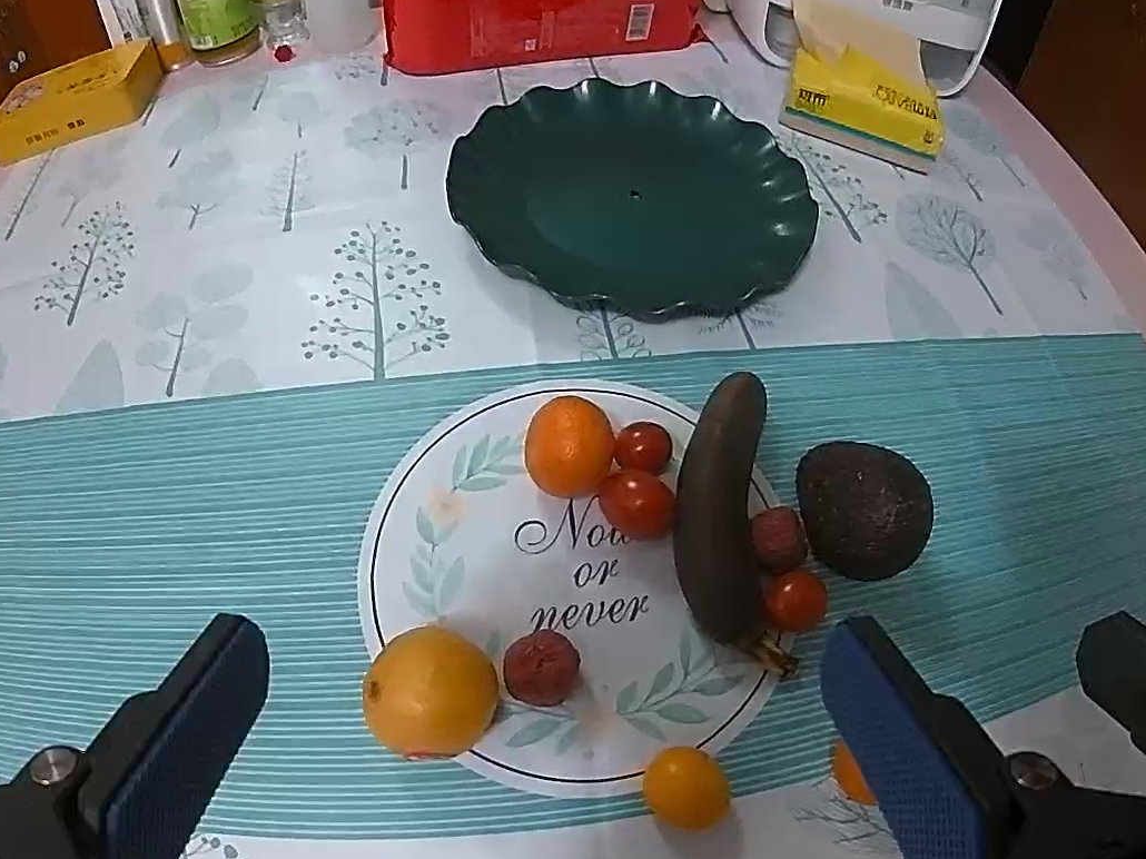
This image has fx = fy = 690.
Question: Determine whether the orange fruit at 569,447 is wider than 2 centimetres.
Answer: yes

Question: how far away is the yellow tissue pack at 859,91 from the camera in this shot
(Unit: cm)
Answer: ~44.6 centimetres

